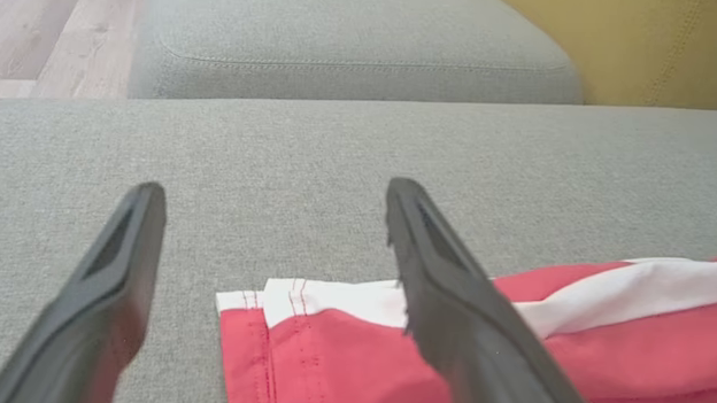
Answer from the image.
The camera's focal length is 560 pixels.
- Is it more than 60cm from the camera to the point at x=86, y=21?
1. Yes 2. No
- 1. Yes
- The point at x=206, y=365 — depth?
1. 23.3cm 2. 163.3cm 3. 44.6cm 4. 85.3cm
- 1. 23.3cm
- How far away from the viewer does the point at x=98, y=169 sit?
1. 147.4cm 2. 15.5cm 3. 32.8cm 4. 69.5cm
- 3. 32.8cm
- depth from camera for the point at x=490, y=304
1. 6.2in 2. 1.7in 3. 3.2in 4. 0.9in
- 3. 3.2in
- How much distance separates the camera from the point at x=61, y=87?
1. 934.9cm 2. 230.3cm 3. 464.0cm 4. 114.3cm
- 4. 114.3cm
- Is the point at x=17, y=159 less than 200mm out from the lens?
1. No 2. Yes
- 1. No
